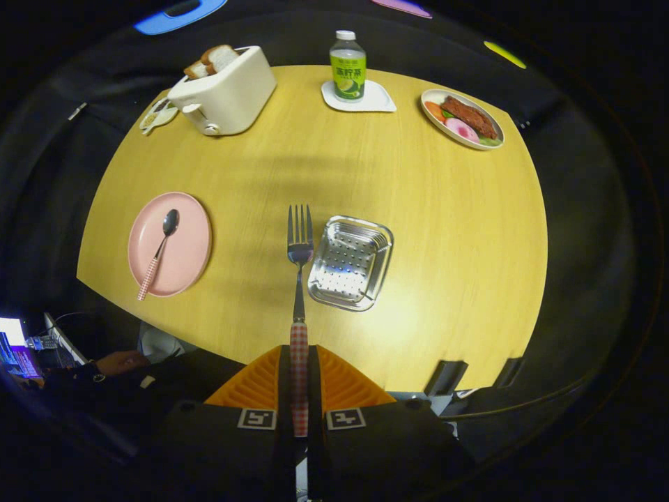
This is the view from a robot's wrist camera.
What's the camera's distance to the white toaster at column 227, row 94? (Unit: inches) Just the number.
9.9
Using depth, how far is the wooden table at column 443, row 231 from the metal perforated cutlery holder at column 350, row 261? (Unit: inches) Just the number.
6.0
Tell me the distance between the camera and the pink plate at column 187, row 261. (Unit: inches) Just the number.
12.7
Can you tell how far the spoon at column 160, row 251 is from the camera? (Unit: inches) Just the number.
12.7
what depth is the wooden table at column 443, row 231 at
(Unit: inches) Just the number.
12.5
Report the depth value at the surface at column 441, row 354. (Unit: inches) Just the number.
11.3
Depth estimate for the surface at column 382, row 158, please. (Unit: inches) Just the number.
13.5
